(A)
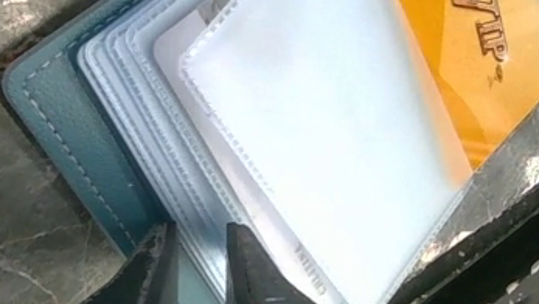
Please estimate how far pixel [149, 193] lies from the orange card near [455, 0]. Around 3.5 inches.
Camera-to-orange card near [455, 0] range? Roughly 6.7 inches.
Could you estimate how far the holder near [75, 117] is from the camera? It's roughly 5.0 inches from the lens.
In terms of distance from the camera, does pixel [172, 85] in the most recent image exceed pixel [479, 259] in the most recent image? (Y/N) N
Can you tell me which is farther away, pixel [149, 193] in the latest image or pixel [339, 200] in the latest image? Pixel [339, 200] in the latest image sits farther back.
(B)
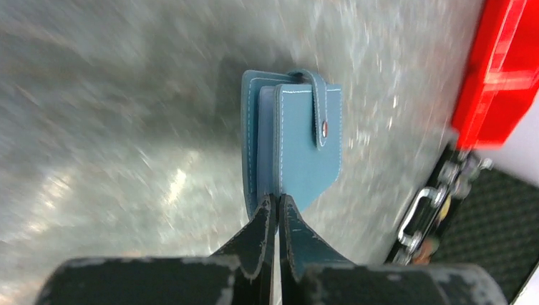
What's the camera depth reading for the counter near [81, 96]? I'd estimate 5.0 inches.
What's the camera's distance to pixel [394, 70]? The camera is 11.6 inches from pixel [394, 70].
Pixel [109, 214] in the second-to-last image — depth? Somewhere near 5.5 inches.
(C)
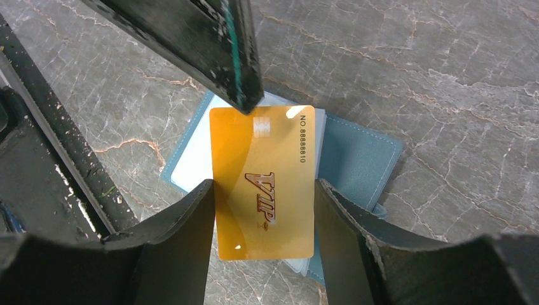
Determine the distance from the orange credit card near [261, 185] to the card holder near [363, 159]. Somewhere around 3.4 inches.
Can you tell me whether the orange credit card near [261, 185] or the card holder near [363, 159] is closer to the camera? The orange credit card is nearer the lens.
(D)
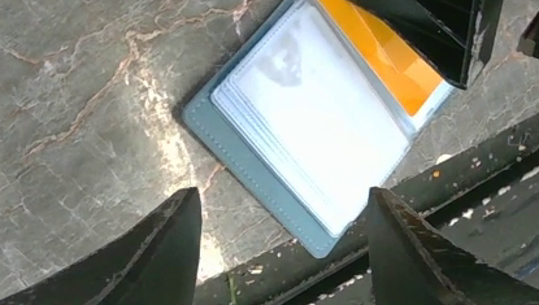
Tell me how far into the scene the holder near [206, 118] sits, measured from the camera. 9.5 inches from the camera.
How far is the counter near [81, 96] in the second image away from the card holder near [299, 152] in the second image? Around 3.8 inches, point to point.
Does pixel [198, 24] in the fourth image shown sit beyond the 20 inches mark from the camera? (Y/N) N
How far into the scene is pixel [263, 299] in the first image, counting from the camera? Maybe 3.9 inches.
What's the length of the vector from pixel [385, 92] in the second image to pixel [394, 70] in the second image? Estimated: 0.8 inches.
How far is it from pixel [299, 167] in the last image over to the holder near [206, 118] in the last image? It's about 2.0 inches.
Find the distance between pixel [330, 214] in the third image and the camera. The depth is 4.3 inches.
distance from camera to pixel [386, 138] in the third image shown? It's 7.7 inches away.
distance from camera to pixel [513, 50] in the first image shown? Looks like 7.4 inches.
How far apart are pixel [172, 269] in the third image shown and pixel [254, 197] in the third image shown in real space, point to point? ~2.9 inches
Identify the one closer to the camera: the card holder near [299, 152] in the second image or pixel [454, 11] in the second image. The card holder near [299, 152] in the second image, by the look of it.
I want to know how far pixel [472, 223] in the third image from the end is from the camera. The camera is 27.4 inches from pixel [472, 223] in the third image from the end.
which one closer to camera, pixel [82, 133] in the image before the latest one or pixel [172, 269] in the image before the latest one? Closer: pixel [172, 269] in the image before the latest one
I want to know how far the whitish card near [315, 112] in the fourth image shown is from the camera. Maybe 10.4 inches.
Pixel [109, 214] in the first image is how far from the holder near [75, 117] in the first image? 0.9 inches or so.
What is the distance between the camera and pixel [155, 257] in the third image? The depth is 2.6 inches.
